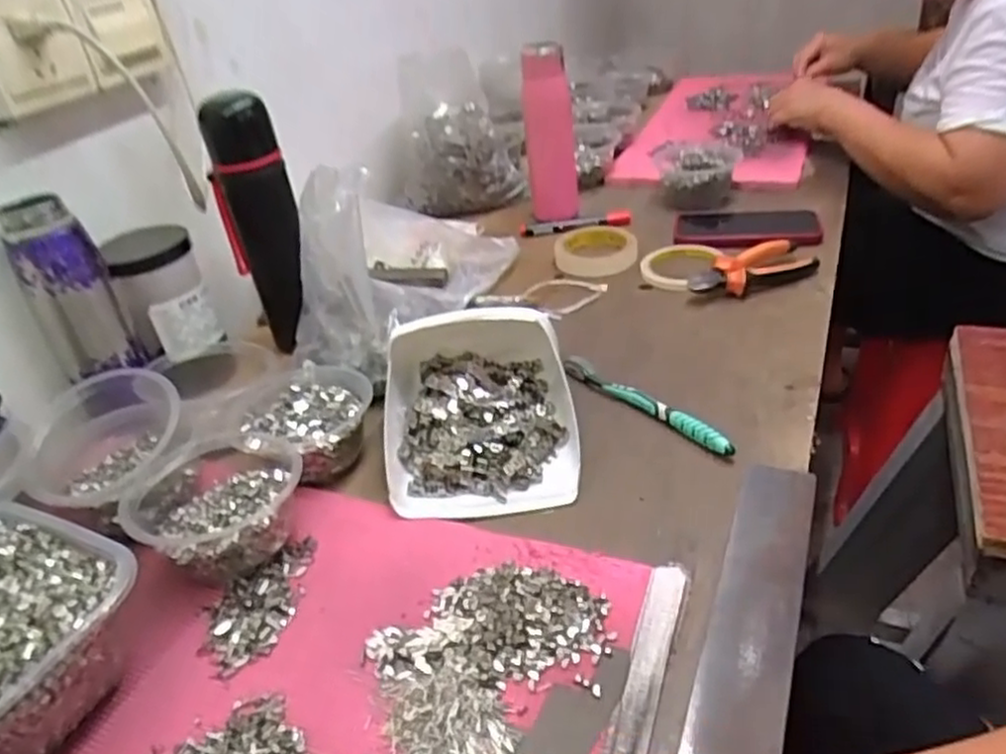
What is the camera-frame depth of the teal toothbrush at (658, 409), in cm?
61.3
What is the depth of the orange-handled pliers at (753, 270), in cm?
76.9
